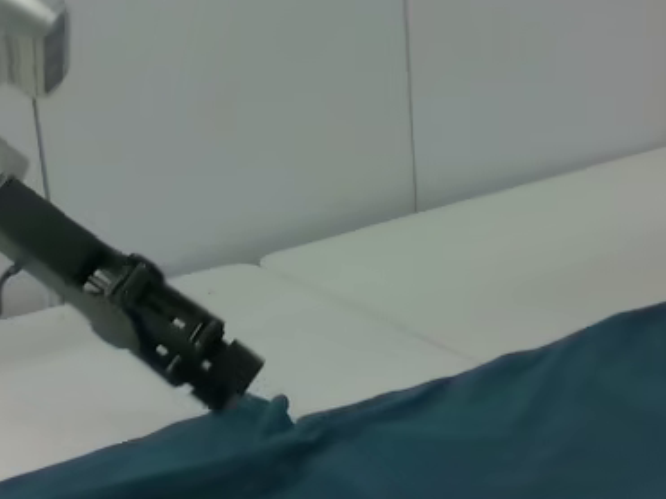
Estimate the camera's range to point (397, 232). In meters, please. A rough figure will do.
1.06 m
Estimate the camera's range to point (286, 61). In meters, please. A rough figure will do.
1.00 m
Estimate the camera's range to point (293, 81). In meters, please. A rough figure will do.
1.01 m
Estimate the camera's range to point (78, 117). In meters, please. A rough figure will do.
0.92 m
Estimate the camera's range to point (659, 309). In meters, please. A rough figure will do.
0.81 m
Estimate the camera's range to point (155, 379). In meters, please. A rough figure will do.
0.77 m
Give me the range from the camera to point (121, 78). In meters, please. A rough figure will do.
0.92 m
